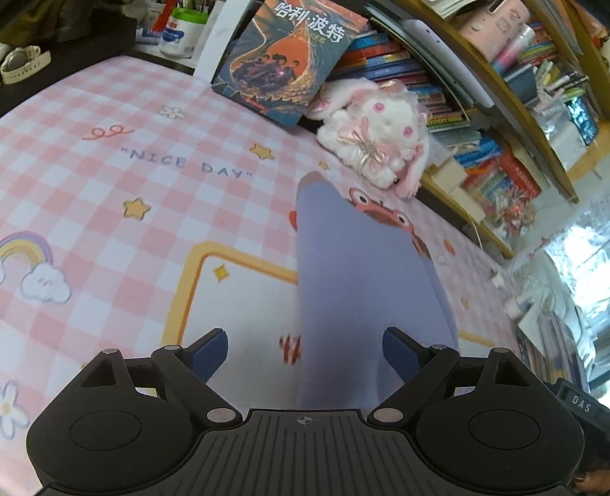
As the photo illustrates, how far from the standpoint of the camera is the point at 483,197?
2.036 feet

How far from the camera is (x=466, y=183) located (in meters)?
0.600

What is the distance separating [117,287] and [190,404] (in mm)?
150

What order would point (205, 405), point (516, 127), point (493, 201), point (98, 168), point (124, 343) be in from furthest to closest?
point (493, 201)
point (516, 127)
point (98, 168)
point (124, 343)
point (205, 405)

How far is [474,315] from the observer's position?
1.392 ft

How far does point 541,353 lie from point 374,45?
694mm

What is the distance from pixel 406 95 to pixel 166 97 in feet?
1.197

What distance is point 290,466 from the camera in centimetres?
4.5

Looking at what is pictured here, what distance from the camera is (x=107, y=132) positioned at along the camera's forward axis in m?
0.236

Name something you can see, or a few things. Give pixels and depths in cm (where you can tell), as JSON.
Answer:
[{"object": "leaning Harry Potter book", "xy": [282, 57], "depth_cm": 35.9}, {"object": "pink checked desk mat", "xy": [114, 191], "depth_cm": 20.7}, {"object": "lavender garment", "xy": [355, 290]}]

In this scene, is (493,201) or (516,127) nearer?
(516,127)

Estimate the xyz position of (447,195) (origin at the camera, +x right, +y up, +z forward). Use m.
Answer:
(0.327, 0.156, 0.591)

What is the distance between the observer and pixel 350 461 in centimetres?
4.6

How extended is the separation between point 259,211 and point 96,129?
21.9 cm

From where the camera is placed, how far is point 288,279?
25.8 centimetres

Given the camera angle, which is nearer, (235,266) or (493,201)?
(235,266)

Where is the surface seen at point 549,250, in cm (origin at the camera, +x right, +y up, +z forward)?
(117.7, 6.3, 100.3)

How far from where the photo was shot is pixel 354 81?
0.399m
